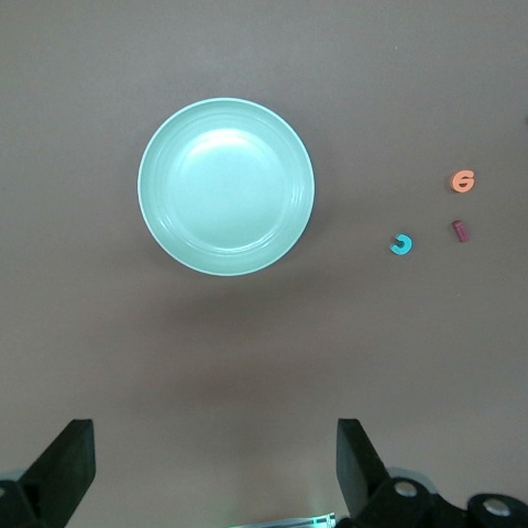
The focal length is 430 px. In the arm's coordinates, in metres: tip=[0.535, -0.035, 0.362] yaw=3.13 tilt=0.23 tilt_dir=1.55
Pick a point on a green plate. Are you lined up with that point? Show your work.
Green plate: pixel (226, 187)
Where the gripper would land: (234, 226)
Gap right in the image ≈ -0.010 m
Gap up in the image ≈ 0.045 m
Image right, in the arm's axes = (cos(yaw), sin(yaw)) = (cos(3.13), sin(3.13)) = (-1.000, 0.012)
Image up, in the arm's axes = (-sin(yaw), cos(yaw)) = (-0.012, -1.000)
Move = gap right · image right + gap up · image up = -0.010 · (-1.000, 0.012) + 0.045 · (-0.012, -1.000) = (0.009, -0.045) m
Target = tip + move = (0.535, -0.035) + (0.009, -0.045) = (0.544, -0.080) m
Distance to move = √(0.009² + (-0.045)²) = 0.046 m
Lined up (within 0.02 m)? 0.046 ≥ 0.02, so no
